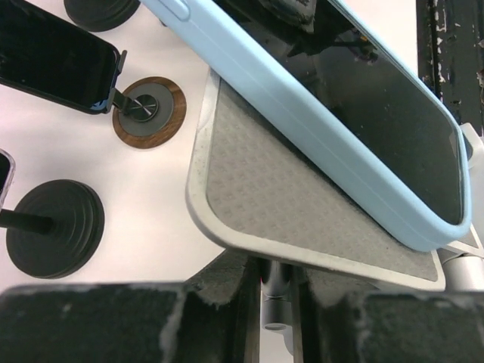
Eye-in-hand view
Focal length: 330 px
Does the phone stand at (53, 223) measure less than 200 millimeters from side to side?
Yes
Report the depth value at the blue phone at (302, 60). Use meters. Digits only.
0.087
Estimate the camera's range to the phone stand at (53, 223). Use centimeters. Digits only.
35.7
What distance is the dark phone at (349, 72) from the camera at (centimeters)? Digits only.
9.8
